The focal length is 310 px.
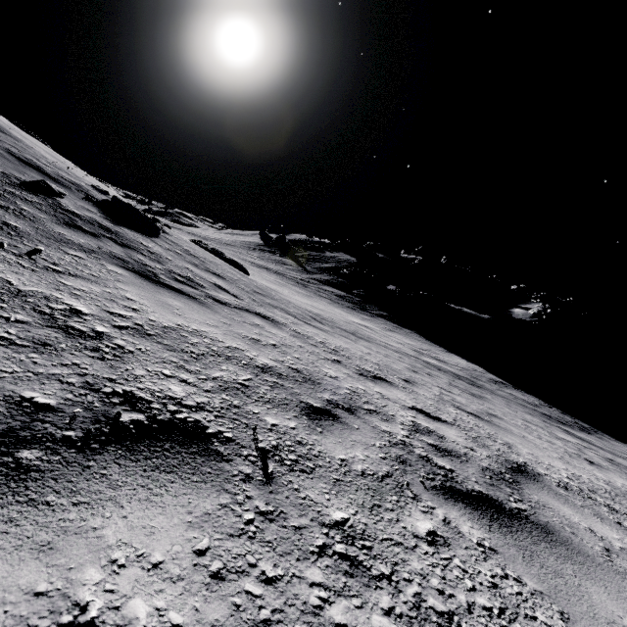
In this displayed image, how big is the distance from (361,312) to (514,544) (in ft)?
88.8

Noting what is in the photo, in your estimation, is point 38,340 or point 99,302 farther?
point 99,302

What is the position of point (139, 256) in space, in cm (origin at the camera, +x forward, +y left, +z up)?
(475, 263, 87)

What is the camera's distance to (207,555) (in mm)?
1029

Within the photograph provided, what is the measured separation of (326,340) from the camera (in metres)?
6.34

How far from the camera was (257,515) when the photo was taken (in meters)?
1.28

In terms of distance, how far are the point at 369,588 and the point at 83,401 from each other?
1427mm

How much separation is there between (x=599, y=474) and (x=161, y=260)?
8.82 metres

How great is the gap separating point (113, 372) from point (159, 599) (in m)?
1.19

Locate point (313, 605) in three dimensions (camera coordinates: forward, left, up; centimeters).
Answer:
(103, 0, -96)

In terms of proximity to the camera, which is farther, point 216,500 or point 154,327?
point 154,327

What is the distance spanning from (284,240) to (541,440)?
182ft

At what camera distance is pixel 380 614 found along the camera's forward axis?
3.64ft

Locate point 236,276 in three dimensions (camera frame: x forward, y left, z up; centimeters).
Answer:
(825, 202, 97)

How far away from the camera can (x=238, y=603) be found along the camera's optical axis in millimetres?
938

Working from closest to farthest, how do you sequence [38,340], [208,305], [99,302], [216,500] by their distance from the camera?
[216,500]
[38,340]
[99,302]
[208,305]

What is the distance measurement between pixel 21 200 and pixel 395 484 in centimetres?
528

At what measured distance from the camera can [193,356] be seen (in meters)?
2.41

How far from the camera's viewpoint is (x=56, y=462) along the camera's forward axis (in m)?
1.08

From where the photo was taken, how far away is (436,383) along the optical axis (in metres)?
8.45

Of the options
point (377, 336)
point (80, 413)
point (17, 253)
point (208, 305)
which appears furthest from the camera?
point (377, 336)

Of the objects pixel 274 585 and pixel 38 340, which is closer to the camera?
pixel 274 585

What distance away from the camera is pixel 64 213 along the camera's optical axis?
4.47 m
